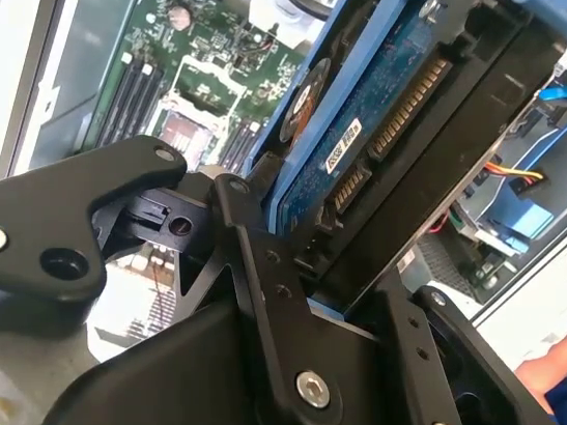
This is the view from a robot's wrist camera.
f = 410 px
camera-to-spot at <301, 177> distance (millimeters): 119
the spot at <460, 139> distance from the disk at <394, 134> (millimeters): 14
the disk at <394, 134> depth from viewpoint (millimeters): 89
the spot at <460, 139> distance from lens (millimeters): 83
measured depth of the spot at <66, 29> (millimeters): 257
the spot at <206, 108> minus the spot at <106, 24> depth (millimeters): 87
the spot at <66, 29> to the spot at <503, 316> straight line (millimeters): 415
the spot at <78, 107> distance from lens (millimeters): 377
